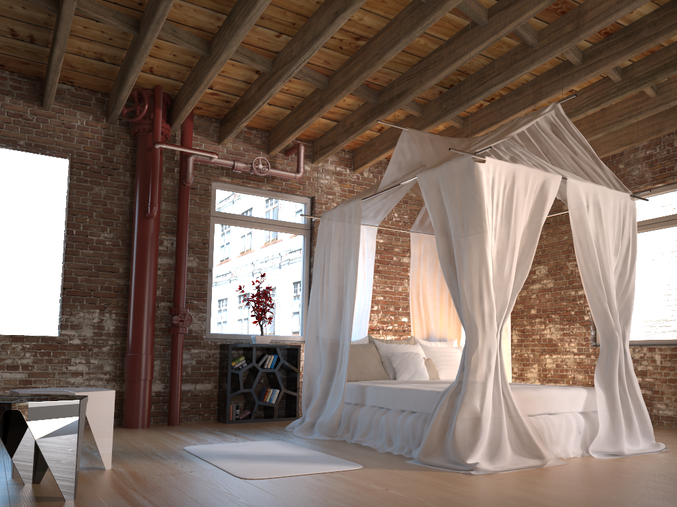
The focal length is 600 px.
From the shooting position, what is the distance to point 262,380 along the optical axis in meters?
6.78

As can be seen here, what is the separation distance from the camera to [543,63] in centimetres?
522

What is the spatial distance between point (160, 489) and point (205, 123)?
4.68m

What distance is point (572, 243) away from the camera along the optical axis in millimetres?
7511

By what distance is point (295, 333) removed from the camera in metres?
7.16

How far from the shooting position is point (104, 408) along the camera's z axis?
3680 millimetres

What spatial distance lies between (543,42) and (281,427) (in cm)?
429

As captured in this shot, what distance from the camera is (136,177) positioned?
245 inches

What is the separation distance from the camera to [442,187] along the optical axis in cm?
432

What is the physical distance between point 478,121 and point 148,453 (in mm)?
4743

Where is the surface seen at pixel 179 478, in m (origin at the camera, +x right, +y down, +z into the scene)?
(-0.92, 1.30, 3.40)

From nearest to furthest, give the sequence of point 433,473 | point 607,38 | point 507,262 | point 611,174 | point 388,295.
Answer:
1. point 433,473
2. point 507,262
3. point 611,174
4. point 607,38
5. point 388,295

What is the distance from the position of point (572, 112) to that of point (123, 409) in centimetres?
546

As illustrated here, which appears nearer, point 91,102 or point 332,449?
point 332,449

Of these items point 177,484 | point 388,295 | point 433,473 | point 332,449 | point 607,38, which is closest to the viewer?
point 177,484

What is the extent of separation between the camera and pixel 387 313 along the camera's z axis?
7753 millimetres

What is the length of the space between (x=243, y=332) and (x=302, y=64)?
307 centimetres

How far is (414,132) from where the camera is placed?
506 cm

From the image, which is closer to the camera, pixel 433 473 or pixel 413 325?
pixel 433 473

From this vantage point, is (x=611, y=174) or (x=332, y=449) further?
(x=611, y=174)

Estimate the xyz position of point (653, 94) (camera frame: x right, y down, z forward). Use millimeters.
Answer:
(3185, -1611, 6048)

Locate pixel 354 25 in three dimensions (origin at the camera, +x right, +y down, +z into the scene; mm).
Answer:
(132, -1906, 5182)

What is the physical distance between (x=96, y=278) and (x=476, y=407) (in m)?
4.12
